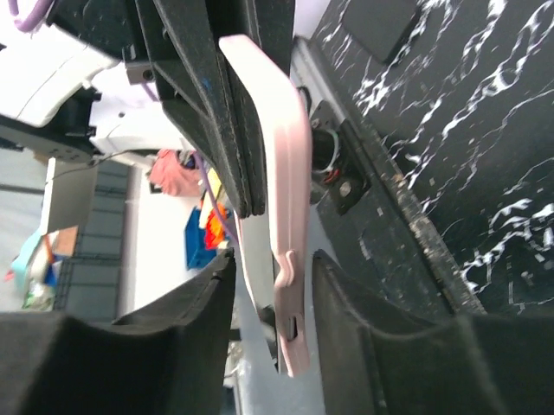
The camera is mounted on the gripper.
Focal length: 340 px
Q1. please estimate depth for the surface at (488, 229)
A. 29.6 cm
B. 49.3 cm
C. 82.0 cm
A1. A.

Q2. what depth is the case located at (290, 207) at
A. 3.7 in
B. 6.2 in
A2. A.

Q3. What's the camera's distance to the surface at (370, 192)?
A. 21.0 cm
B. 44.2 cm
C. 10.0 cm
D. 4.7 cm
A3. B.

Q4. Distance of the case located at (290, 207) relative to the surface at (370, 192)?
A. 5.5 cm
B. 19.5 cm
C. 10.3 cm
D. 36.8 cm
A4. D.

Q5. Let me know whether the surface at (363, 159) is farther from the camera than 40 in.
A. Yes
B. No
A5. B.

